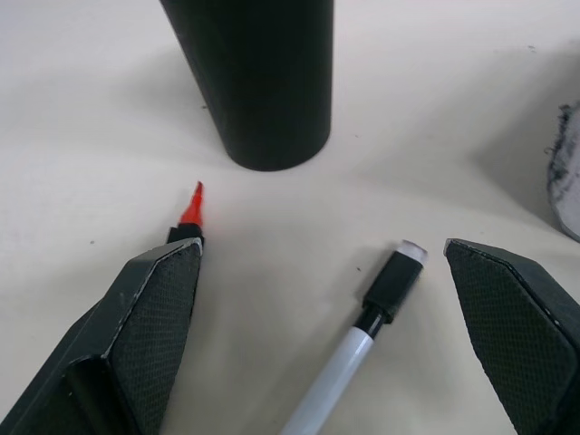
The black cap at pixel (385, 290) to the spot at (495, 196), how far?
2.6 inches
Report the depth value at the spot at (558, 312).
2.5 inches
For this image, is the spot at (495, 196) less than 12 inches away from the camera? Reply YES or NO.
YES
Need the camera-distance difference: the spot at (252, 199) minus the spot at (565, 146).
1.4 inches
camera to the black cap at pixel (385, 290) distance pls
4.9 inches
Which is farther out, the spot at (275, 141) or the spot at (354, 281)?
The spot at (275, 141)
Can you tell how far the spot at (333, 140) is from the camera?
7.2 inches
